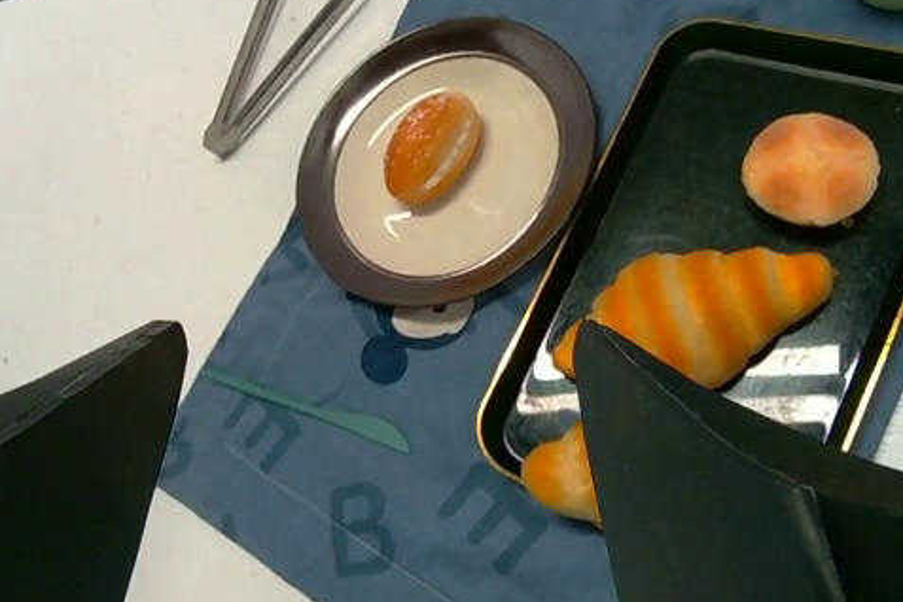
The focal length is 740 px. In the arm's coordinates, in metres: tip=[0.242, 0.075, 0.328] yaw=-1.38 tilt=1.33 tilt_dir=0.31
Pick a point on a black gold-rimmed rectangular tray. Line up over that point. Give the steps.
Black gold-rimmed rectangular tray: pixel (684, 159)
Where the gripper would land: (642, 496)
Error right in the picture ≈ 0.049 m
Error up in the picture ≈ 0.200 m
Picture right, in the arm's axes = (cos(yaw), sin(yaw)) = (cos(-1.38), sin(-1.38)) = (0.190, -0.982)
Picture up, in the arm's axes = (-sin(yaw), cos(yaw)) = (0.982, 0.190)
Move = error right × picture right + error up × picture up = 0.049 × (0.190, -0.982) + 0.200 × (0.982, 0.190) = (0.206, -0.010) m
New position = tip + move = (0.242, 0.075) + (0.206, -0.010) = (0.448, 0.065) m
Distance to move = √(0.206² + (-0.010)²) = 0.206 m
Lined up to begin with (within 0.02 m)? 0.206 ≥ 0.02, so no
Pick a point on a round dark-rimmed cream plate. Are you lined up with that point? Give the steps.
Round dark-rimmed cream plate: pixel (513, 197)
Where the gripper would land: (642, 496)
Error right in the picture ≈ -0.061 m
Error up in the picture ≈ 0.193 m
Picture right, in the arm's axes = (cos(yaw), sin(yaw)) = (cos(-1.38), sin(-1.38)) = (0.190, -0.982)
Picture up, in the arm's axes = (-sin(yaw), cos(yaw)) = (0.982, 0.190)
Move = error right × picture right + error up × picture up = -0.061 × (0.190, -0.982) + 0.193 × (0.982, 0.190) = (0.178, 0.097) m
New position = tip + move = (0.242, 0.075) + (0.178, 0.097) = (0.420, 0.172) m
Distance to move = √(0.178² + 0.097²) = 0.203 m
Lined up (within 0.02 m)? 0.203 ≥ 0.02, so no
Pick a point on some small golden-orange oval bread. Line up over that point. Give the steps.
Small golden-orange oval bread: pixel (432, 146)
Where the gripper would land: (642, 496)
Error right in the picture ≈ -0.104 m
Error up in the picture ≈ 0.225 m
Picture right, in the arm's axes = (cos(yaw), sin(yaw)) = (cos(-1.38), sin(-1.38)) = (0.190, -0.982)
Picture up, in the arm's axes = (-sin(yaw), cos(yaw)) = (0.982, 0.190)
Move = error right × picture right + error up × picture up = -0.104 × (0.190, -0.982) + 0.225 × (0.982, 0.190) = (0.201, 0.145) m
New position = tip + move = (0.242, 0.075) + (0.201, 0.145) = (0.443, 0.220) m
Distance to move = √(0.201² + 0.145²) = 0.248 m
Lined up to begin with (within 0.02 m)? 0.248 ≥ 0.02, so no
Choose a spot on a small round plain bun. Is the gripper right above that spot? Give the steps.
Small round plain bun: pixel (811, 165)
Where the gripper would land: (642, 496)
Error right in the picture ≈ 0.114 m
Error up in the picture ≈ 0.161 m
Picture right, in the arm's axes = (cos(yaw), sin(yaw)) = (cos(-1.38), sin(-1.38)) = (0.190, -0.982)
Picture up, in the arm's axes = (-sin(yaw), cos(yaw)) = (0.982, 0.190)
Move = error right × picture right + error up × picture up = 0.114 × (0.190, -0.982) + 0.161 × (0.982, 0.190) = (0.180, -0.081) m
New position = tip + move = (0.242, 0.075) + (0.180, -0.081) = (0.422, -0.006) m
Distance to move = √(0.180² + (-0.081)²) = 0.197 m
Lined up (within 0.02 m)? 0.197 ≥ 0.02, so no
